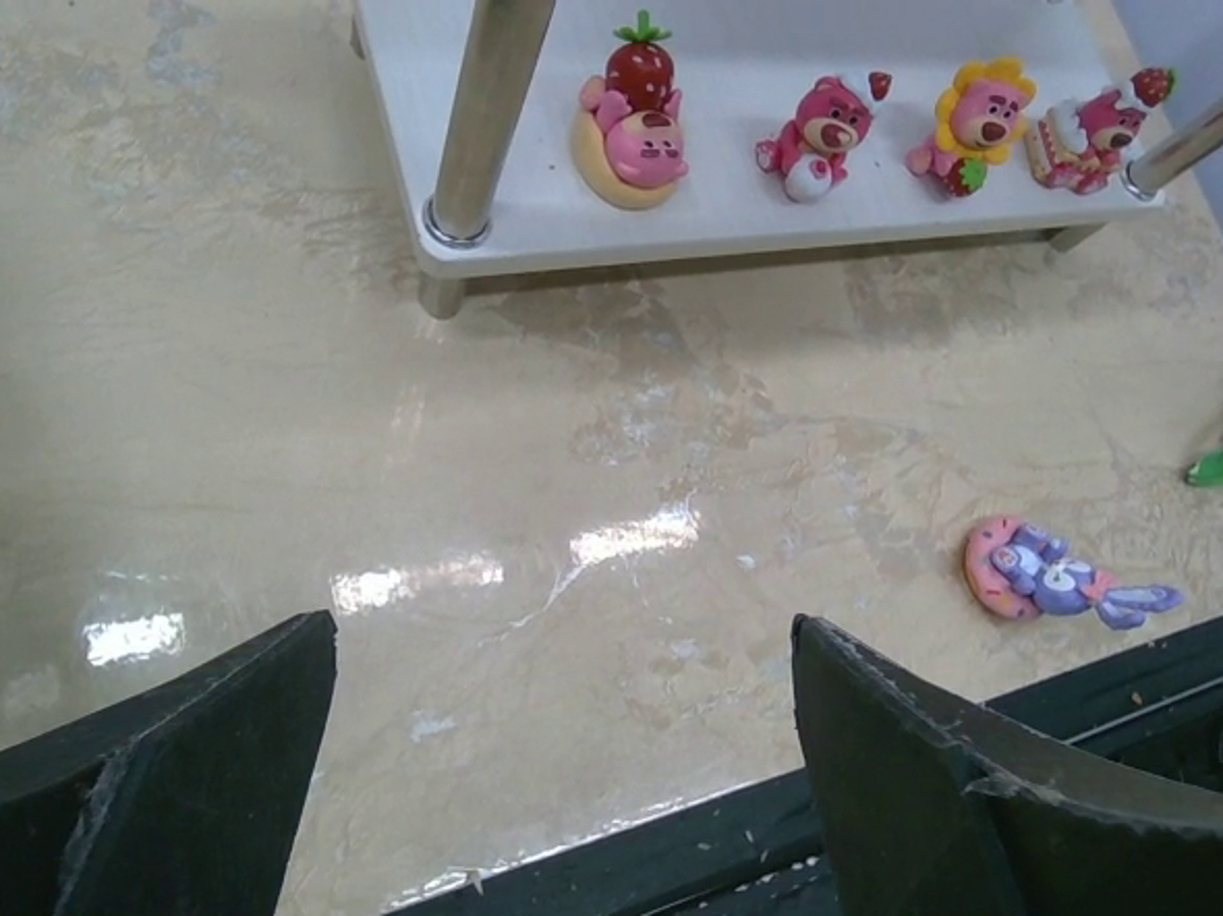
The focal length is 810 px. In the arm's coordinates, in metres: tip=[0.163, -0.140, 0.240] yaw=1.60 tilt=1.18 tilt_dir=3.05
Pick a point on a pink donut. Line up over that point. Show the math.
Pink donut: pixel (993, 591)
Going straight down, the gripper lands at: (428, 718)
Gap right in the image ≈ 0.308 m
Gap up in the image ≈ 0.075 m
Image right, in the arm's axes = (cos(yaw), sin(yaw)) = (cos(1.60), sin(1.60)) = (-0.029, 1.000)
Image up, in the arm's axes = (-sin(yaw), cos(yaw)) = (-1.000, -0.029)
Move = gap right · image right + gap up · image up = 0.308 · (-0.029, 1.000) + 0.075 · (-1.000, -0.029) = (-0.084, 0.306) m
Goal = tip + move = (0.163, -0.140) + (-0.084, 0.306) = (0.079, 0.166) m
Distance to move = √((-0.084)² + 0.306²) = 0.317 m
Lined up before the move (within 0.02 m)? 0.317 ≥ 0.02, so no
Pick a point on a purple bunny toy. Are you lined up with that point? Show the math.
Purple bunny toy: pixel (1062, 585)
Going straight down, the gripper lands at: (428, 718)
Gap right in the image ≈ 0.330 m
Gap up in the image ≈ 0.074 m
Image right, in the arm's axes = (cos(yaw), sin(yaw)) = (cos(1.60), sin(1.60)) = (-0.029, 1.000)
Image up, in the arm's axes = (-sin(yaw), cos(yaw)) = (-1.000, -0.029)
Move = gap right · image right + gap up · image up = 0.330 · (-0.029, 1.000) + 0.074 · (-1.000, -0.029) = (-0.084, 0.328) m
Goal = tip + move = (0.163, -0.140) + (-0.084, 0.328) = (0.079, 0.188) m
Distance to move = √((-0.084)² + 0.328²) = 0.339 m
Lined up (within 0.02 m)? 0.339 ≥ 0.02, so no
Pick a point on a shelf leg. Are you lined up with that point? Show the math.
Shelf leg: pixel (440, 295)
Going straight down, the gripper lands at: (428, 718)
Gap right in the image ≈ -0.011 m
Gap up in the image ≈ 0.200 m
Image right, in the arm's axes = (cos(yaw), sin(yaw)) = (cos(1.60), sin(1.60)) = (-0.029, 1.000)
Image up, in the arm's axes = (-sin(yaw), cos(yaw)) = (-1.000, -0.029)
Move = gap right · image right + gap up · image up = -0.011 · (-0.029, 1.000) + 0.200 · (-1.000, -0.029) = (-0.200, -0.017) m
Goal = tip + move = (0.163, -0.140) + (-0.200, -0.017) = (-0.037, -0.157) m
Distance to move = √((-0.200)² + (-0.017)²) = 0.201 m
Lined up (within 0.02 m)? 0.201 ≥ 0.02, so no
